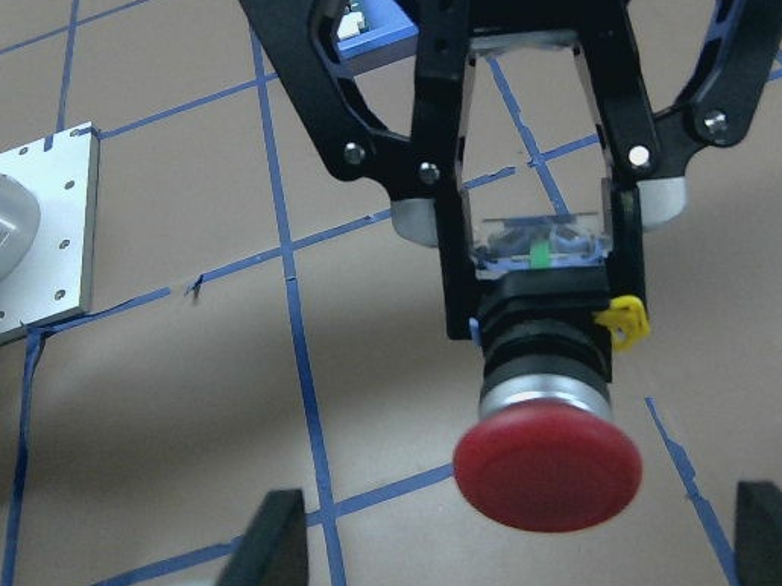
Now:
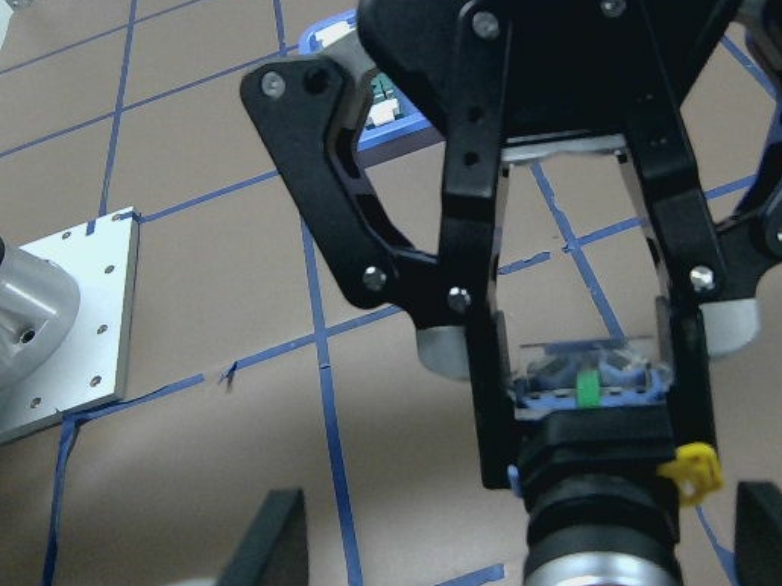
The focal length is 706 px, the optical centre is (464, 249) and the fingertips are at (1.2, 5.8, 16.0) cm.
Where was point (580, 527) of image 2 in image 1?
[528, 357]
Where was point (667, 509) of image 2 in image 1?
[600, 348]
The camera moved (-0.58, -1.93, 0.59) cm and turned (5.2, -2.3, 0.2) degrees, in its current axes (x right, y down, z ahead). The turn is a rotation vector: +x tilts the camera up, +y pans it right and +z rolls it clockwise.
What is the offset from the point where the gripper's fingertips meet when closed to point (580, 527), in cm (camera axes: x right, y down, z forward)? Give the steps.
Same point in image 1: (528, 357)
Lens distortion: small
With the camera's turn undone = (528, 357) rotated by (-5.2, 2.3, -0.2) degrees = (559, 424)
Shift in y = 424 - 527 = -103 px
Pixels from centre = 424 - 249 = 175 px
Depth = (focal length * move down - pixels from centre * move ahead) / shift = (706 * (-1.93) - 175 * 0.59) / (-103) = (-1362.58 - 103.25) / (-103) = -1465.83 / (-103) = 14.2 cm
Right of the camera = (x - centre x) * depth / focal length = (580 - 464) * 14.2 / 706 = 2.3 cm
Down from the camera = (y - centre y) * depth / focal length = (527 - 249) * 14.2 / 706 = 5.6 cm
Offset = (right, down, depth) - fingertips = (2.3, 5.6, 14.2) - (1.2, 5.8, 16.0) = (1.1, -0.2, -1.8) cm
Between the fingers? yes
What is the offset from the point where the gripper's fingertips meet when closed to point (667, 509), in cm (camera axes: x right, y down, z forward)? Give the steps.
Same point in image 1: (600, 348)
Lens distortion: small
With the camera's turn undone = (600, 348) rotated by (-5.2, 2.3, -0.2) degrees = (633, 415)
Shift in y = 415 - 509 = -94 px
Pixels from centre = 415 - 249 = 166 px
Depth = (focal length * move down - pixels from centre * move ahead) / shift = (706 * (-1.93) - 166 * 0.59) / (-94) = (-1362.58 - 97.94) / (-94) = -1460.52 / (-94) = 15.5 cm
Right of the camera = (x - centre x) * depth / focal length = (667 - 464) * 15.5 / 706 = 4.5 cm
Down from the camera = (y - centre y) * depth / focal length = (509 - 249) * 15.5 / 706 = 5.7 cm
Offset = (right, down, depth) - fingertips = (4.5, 5.7, 15.5) - (1.2, 5.8, 16.0) = (3.3, -0.1, -0.5) cm
Between the fingers? maybe
